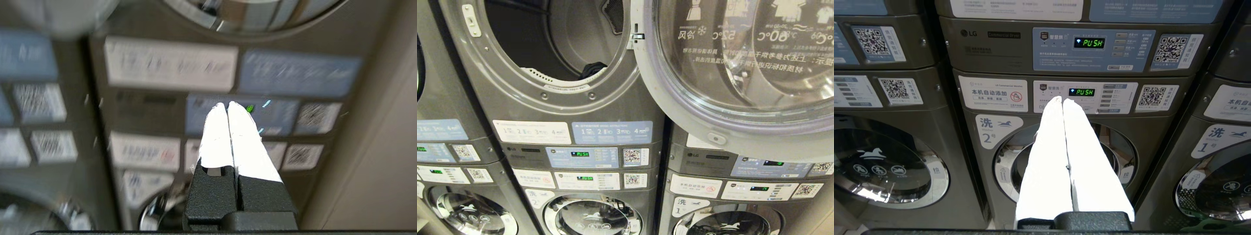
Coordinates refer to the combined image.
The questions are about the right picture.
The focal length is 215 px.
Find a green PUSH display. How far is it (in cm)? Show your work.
Pixel: (1086, 92)
Endpoints: (1068, 92), (1095, 92)
Size in pixels = 1095 - 1068 = 27 px
Physical size ≈ 7.0 cm
Depth = focal length × physical size / size in pixels = 215 × 7.0 / 27 = 55.7 cm
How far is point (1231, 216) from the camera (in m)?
0.868
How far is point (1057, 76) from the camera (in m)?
0.548
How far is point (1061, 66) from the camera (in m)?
0.528
